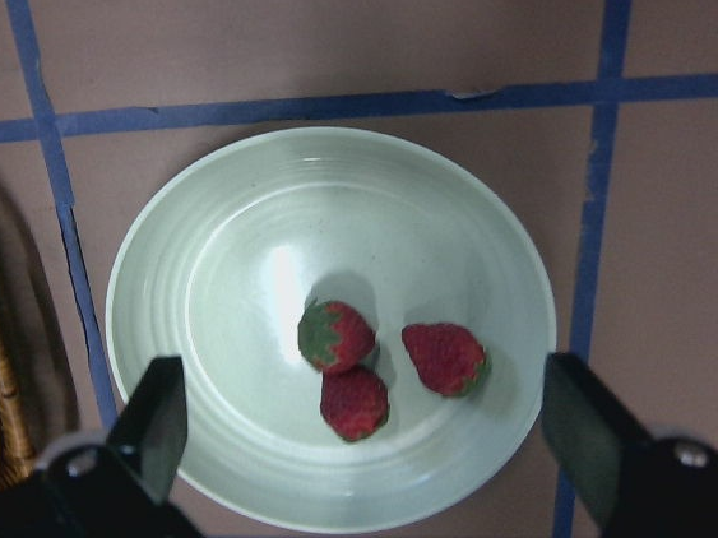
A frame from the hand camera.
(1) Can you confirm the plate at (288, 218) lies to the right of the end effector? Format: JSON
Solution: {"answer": false}
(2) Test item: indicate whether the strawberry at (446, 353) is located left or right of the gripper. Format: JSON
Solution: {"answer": "right"}
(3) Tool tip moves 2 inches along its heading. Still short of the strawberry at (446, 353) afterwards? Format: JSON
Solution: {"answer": true}
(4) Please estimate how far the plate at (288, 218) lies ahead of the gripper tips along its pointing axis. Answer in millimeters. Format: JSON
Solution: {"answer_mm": 106}
